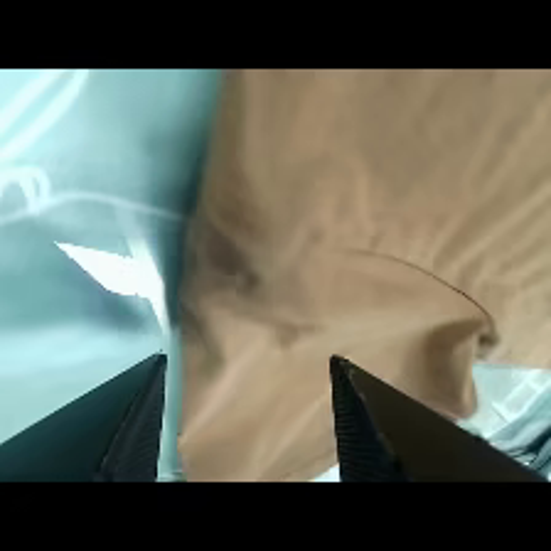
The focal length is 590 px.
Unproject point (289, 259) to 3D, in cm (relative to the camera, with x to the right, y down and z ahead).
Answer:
(1.0, -0.8, 18.9)

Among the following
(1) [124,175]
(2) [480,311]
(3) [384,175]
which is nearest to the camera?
(1) [124,175]

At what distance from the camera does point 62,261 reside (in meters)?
0.139

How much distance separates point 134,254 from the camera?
0.150m

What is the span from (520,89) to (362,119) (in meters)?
0.075

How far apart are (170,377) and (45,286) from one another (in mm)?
67

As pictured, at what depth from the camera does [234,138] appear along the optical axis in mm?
144

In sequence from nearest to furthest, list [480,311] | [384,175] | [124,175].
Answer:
1. [124,175]
2. [384,175]
3. [480,311]

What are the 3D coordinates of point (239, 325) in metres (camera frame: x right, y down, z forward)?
(-0.006, 0.014, 0.196)

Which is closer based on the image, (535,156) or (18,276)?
(18,276)

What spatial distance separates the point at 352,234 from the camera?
0.660 feet

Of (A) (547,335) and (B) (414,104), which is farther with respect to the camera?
(A) (547,335)

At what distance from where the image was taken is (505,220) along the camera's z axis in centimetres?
26.2

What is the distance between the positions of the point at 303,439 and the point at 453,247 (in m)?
0.115

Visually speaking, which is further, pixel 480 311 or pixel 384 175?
pixel 480 311

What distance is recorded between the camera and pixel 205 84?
12.9 cm

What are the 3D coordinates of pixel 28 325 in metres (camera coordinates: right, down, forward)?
(-0.057, 0.010, 0.147)

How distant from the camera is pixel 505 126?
0.212m

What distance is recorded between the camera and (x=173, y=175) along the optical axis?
0.140m

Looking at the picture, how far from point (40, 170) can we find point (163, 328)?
0.227 ft

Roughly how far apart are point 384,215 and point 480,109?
0.152 feet

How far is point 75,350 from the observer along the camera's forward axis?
0.162m

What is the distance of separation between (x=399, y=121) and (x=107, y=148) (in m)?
0.092
